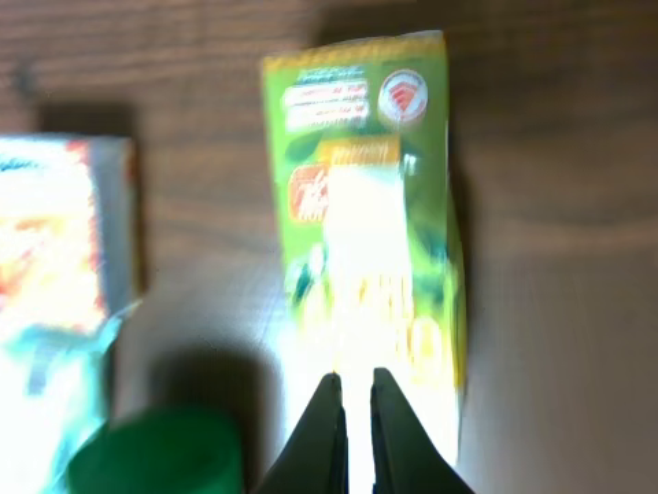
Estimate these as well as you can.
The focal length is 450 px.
The spot at pixel <613, 382> — depth? Give it in metres. Format: JSON
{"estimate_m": 0.170}
Depth of the spot at pixel <163, 128> from the viewer? Give it in metres. Format: JSON
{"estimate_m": 0.187}
the camera and the spot at pixel <150, 460> less than 0.1 metres apart? Format: JSON
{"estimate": false}
How far are the spot at pixel <278, 187> and the spot at pixel <32, 40> from each other? Give it in metres. Format: JSON
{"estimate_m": 0.138}
Next, the distance between the spot at pixel <188, 206> and the spot at pixel <150, 460>. Give it in metres. Format: JSON
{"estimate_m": 0.103}
